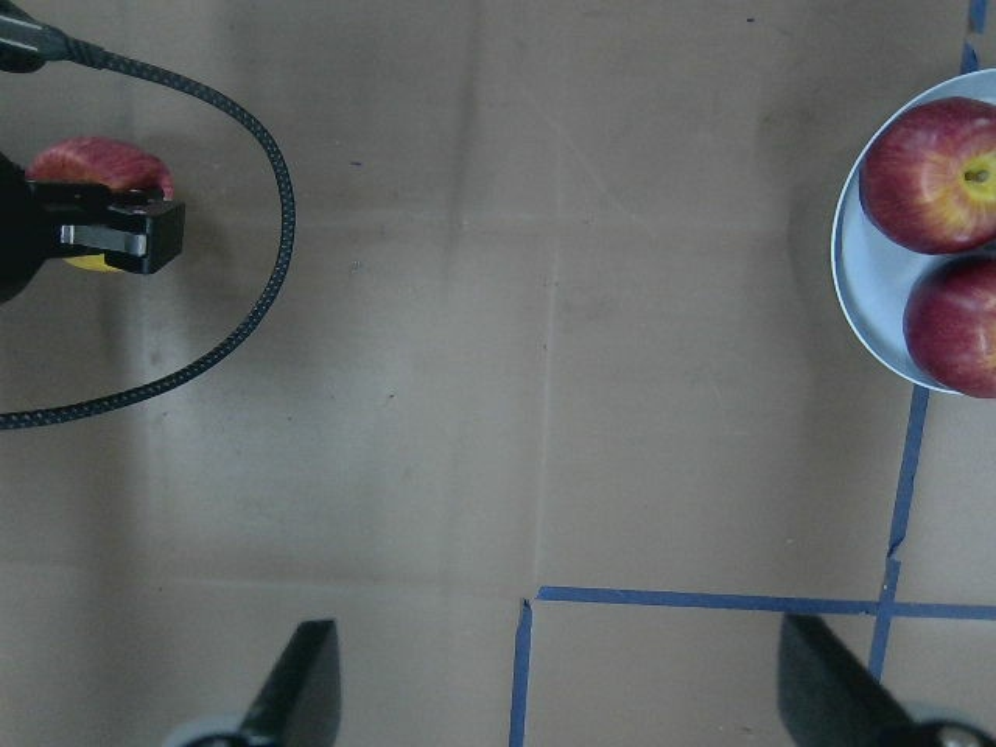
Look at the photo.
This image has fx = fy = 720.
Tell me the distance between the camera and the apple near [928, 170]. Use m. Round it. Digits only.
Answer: 0.35
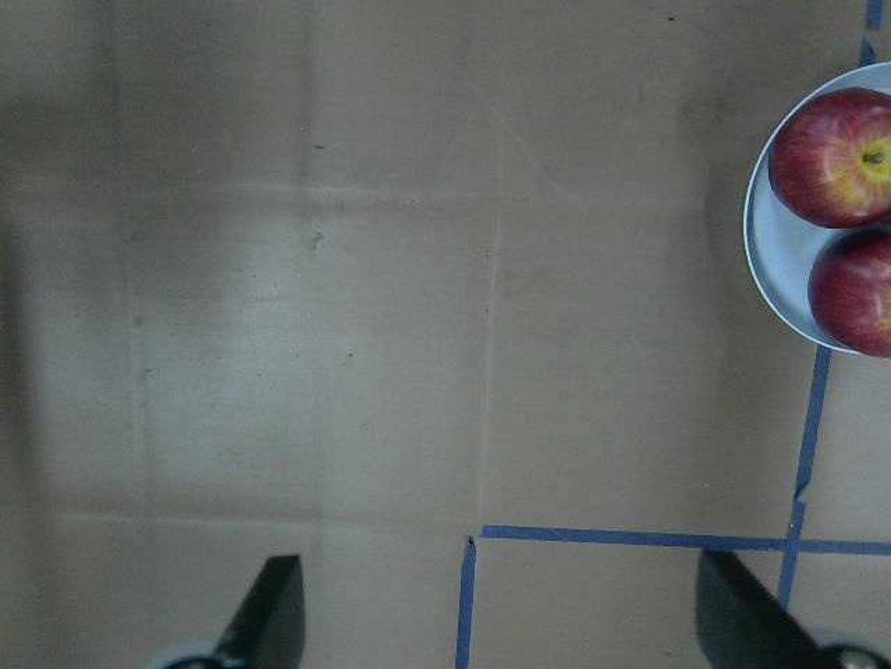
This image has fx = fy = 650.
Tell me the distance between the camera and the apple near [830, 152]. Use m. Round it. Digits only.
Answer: 0.35
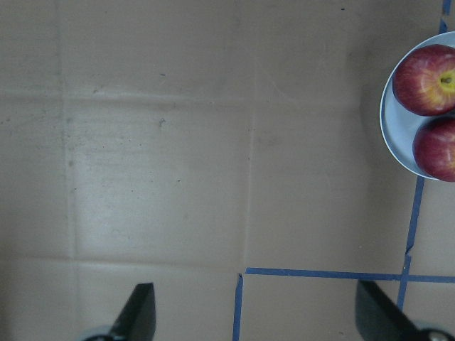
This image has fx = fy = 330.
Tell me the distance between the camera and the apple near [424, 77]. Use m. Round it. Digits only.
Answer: 0.35
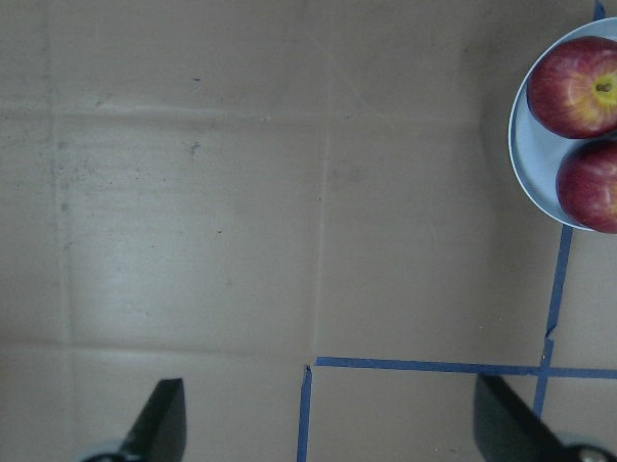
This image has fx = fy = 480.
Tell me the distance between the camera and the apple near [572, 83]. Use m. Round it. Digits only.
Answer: 0.35
